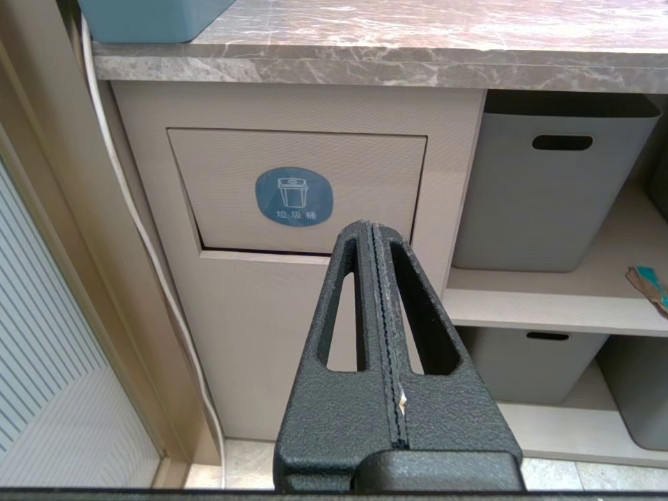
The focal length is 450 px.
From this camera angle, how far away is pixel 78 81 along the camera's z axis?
0.44m

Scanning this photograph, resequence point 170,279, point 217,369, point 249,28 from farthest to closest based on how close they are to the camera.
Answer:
point 217,369 > point 170,279 > point 249,28

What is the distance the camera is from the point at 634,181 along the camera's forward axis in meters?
1.03

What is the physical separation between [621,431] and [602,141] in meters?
0.74

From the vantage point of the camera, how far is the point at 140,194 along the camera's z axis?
0.58 m

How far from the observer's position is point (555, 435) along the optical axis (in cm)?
100.7

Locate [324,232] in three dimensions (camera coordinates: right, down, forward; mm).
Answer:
(-14, -26, 639)

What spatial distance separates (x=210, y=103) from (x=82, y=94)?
125mm

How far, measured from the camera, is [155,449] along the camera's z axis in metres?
0.87

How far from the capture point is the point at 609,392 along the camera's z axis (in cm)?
108.3

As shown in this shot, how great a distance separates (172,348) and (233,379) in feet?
0.56

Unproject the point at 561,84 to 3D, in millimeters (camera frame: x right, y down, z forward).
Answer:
(214, -156, 427)

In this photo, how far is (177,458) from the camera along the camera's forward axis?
94.2 cm

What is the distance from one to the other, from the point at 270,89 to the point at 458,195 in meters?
0.26

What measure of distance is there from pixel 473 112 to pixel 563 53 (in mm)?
103

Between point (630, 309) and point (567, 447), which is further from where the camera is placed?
point (567, 447)

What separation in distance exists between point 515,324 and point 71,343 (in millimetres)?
653

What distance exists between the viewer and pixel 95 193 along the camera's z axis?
536 mm

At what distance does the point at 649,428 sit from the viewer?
0.94m

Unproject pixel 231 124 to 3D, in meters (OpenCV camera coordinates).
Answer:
(-0.117, -0.142, 0.516)

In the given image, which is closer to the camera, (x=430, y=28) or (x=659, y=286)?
(x=430, y=28)

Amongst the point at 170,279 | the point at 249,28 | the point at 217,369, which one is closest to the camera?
the point at 249,28
